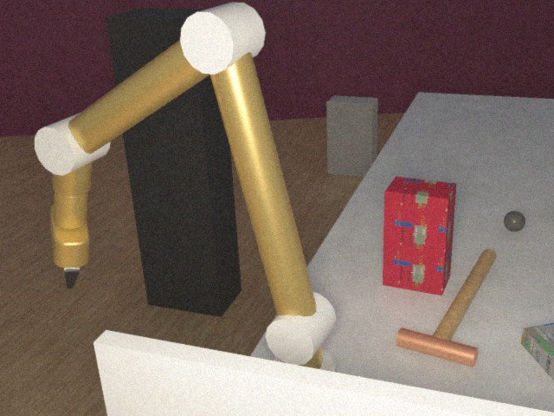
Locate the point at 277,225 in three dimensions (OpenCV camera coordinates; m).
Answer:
(0.001, 0.021, 0.797)

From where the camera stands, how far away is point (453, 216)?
1.08m

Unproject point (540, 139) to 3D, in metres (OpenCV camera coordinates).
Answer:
(0.684, -0.179, 1.741)

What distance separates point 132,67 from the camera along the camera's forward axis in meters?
2.06

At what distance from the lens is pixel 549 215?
1333mm

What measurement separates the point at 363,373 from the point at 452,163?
828mm

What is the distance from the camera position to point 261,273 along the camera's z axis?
2.60 meters

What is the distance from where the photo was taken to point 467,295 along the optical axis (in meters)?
1.04

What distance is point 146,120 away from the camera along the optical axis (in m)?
2.11

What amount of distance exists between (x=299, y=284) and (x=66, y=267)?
353mm

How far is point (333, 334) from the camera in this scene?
1003 millimetres

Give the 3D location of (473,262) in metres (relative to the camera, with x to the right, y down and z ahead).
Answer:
(0.345, 0.095, 1.179)

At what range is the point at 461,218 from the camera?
133.7 cm

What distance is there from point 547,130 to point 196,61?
4.394 ft

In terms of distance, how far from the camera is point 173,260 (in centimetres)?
230.7

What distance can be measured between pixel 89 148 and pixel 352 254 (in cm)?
53.7
